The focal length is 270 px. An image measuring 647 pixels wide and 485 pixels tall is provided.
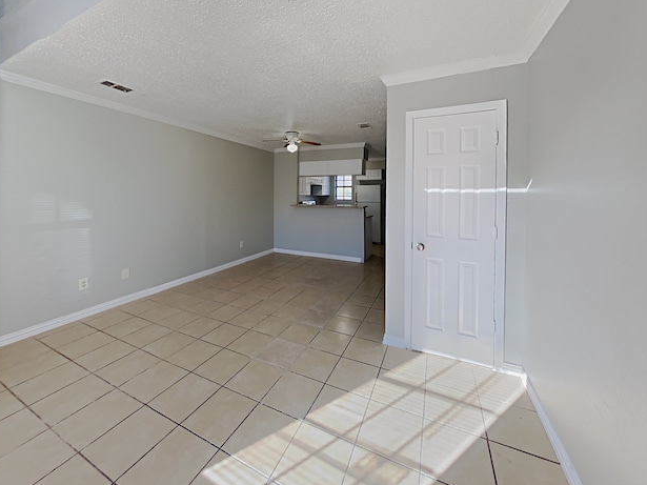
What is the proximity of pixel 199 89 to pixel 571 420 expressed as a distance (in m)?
3.75

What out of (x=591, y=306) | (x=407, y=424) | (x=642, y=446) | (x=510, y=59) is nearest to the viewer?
(x=642, y=446)

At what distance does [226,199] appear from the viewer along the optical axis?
195 inches

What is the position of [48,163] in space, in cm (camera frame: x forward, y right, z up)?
(267, -270, 78)

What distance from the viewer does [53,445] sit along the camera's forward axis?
57.7 inches

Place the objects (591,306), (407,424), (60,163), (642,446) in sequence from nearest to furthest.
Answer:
1. (642,446)
2. (591,306)
3. (407,424)
4. (60,163)

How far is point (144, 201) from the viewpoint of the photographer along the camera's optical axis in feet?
11.8

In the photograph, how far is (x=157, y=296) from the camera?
369 cm

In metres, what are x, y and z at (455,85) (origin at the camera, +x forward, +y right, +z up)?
(2.17, 1.04, 1.24)

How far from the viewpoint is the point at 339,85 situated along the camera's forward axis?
2664 millimetres

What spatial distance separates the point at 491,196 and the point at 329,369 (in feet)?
5.99

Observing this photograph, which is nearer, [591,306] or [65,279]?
[591,306]

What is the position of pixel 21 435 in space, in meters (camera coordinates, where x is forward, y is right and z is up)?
(1.53, -1.70, -1.08)

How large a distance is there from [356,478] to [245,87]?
318 centimetres

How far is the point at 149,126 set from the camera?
11.7 feet

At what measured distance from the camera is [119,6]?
1578 mm

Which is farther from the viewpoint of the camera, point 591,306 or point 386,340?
point 386,340

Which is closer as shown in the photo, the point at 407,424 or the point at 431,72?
the point at 407,424

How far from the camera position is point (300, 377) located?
2.04 metres

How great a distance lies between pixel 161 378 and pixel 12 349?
5.17ft

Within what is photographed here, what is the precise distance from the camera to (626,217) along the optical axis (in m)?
0.96

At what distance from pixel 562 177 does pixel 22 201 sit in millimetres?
4200

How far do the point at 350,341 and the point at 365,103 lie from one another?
8.63 feet
